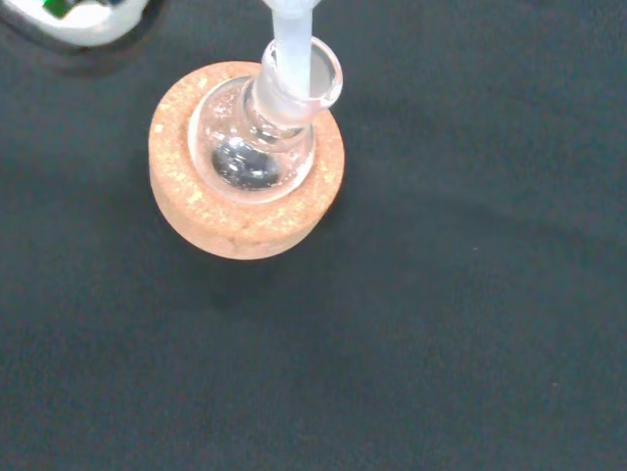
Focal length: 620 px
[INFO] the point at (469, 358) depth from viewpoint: 27.7 cm.
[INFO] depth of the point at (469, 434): 26.6 cm.
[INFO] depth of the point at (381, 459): 25.4 cm.
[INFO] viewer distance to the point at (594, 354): 29.4 cm.
